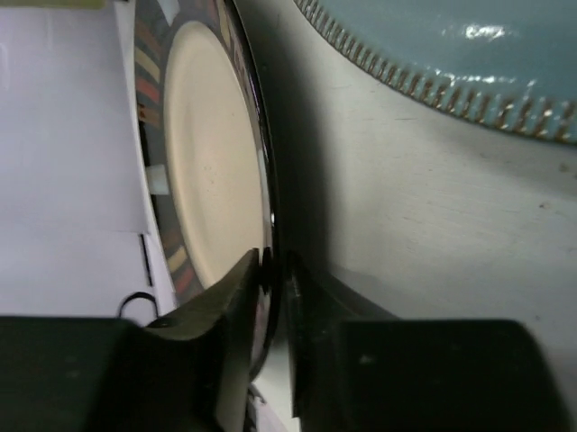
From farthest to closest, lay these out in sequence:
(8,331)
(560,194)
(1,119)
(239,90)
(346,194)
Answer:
(1,119)
(239,90)
(346,194)
(560,194)
(8,331)

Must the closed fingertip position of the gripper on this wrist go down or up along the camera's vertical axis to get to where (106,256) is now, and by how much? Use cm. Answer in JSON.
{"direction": "down", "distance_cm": 4.0}

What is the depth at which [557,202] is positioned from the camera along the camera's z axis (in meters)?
0.062

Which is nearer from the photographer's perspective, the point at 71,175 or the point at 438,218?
the point at 438,218

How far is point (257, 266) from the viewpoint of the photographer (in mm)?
128

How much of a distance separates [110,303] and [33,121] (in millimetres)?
304

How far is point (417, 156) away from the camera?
3.39 inches

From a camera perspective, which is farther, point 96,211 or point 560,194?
point 96,211

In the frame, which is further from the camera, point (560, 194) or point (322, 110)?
point (322, 110)

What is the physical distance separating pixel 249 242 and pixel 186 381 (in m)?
0.123

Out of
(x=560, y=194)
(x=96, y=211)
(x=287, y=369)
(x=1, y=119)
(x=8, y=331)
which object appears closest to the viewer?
(x=8, y=331)

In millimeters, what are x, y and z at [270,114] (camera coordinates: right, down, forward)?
(-8, -45, 148)

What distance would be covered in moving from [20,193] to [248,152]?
0.501m

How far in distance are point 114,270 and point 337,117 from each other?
1.896 feet

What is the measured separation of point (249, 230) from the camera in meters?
0.172

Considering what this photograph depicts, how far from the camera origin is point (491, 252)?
0.074 meters

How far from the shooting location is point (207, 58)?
173 millimetres

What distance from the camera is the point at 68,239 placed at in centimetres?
54.1

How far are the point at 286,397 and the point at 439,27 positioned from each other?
181mm

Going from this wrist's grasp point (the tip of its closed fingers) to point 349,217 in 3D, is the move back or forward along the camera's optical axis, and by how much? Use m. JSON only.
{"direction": "back", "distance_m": 0.036}

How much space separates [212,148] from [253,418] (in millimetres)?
184

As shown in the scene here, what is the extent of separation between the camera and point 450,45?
0.065 m

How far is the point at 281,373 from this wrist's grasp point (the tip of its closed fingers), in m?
0.072

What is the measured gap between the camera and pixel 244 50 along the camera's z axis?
109mm

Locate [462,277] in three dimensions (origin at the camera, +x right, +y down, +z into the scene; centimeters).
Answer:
(4.0, 1.3, 8.1)

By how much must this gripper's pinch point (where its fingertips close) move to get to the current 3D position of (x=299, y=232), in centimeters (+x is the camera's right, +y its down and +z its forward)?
(1.1, -1.2, -0.7)

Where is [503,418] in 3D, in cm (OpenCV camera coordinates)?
(1.7, 1.6, 2.8)
